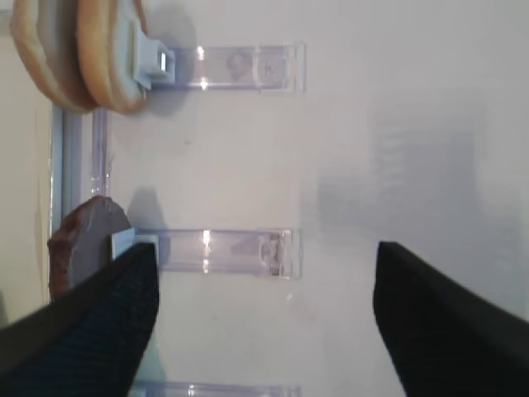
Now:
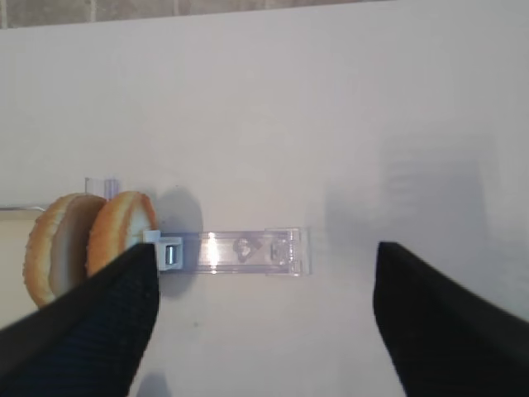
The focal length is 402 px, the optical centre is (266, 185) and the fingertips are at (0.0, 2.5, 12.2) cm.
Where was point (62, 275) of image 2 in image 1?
[51, 31]
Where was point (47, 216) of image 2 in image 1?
out of view
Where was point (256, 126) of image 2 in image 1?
out of view
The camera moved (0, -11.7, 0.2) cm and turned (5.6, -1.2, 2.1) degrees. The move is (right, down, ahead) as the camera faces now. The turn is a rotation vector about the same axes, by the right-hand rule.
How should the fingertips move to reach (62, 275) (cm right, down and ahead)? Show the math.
Match in image 1: (51, 31)
Lens distortion: small
With the camera's turn undone = (51, 31) rotated by (-5.6, 1.2, -2.1) degrees = (63, 83)
Parallax in y = 83 - 275 = -192 px
Pixels from centre = 83 - 185 = -102 px
Depth = (focal length * move down - pixels from centre * move ahead) / parallax = (402 * (-11.7) - (-102) * 0.2) / (-192) = (-4703.4 - (-20.4)) / (-192) = -4683 / (-192) = 24.4 cm
Right of the camera = (x - centre x) * depth / focal length = (62 - 266) * 24.4 / 402 = -12.4 cm
Down from the camera = (y - centre y) * depth / focal length = (275 - 185) * 24.4 / 402 = 5.5 cm
From the fingertips = (right, down, depth) - fingertips = (-12.4, 5.5, 24.4) - (0.0, 2.5, 12.2) = (-12.4, 3.0, 12.2) cm
Is that point where the fingertips would close? no
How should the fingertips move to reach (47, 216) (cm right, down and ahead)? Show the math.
Match in image 1: out of view, so can't triangulate
Estimated depth ≈ 25.4 cm
Right of the camera = (x - centre x) * depth / focal length = (47 - 266) * 25.4 / 402 = -13.8 cm
Down from the camera = (y - centre y) * depth / focal length = (216 - 185) * 25.4 / 402 = 2.0 cm
From the fingertips = (right, down, depth) - fingertips = (-13.8, 2.0, 25.4) - (0.0, 2.5, 12.2) = (-13.8, -0.5, 13.2) cm
Is that point where the fingertips would close? no
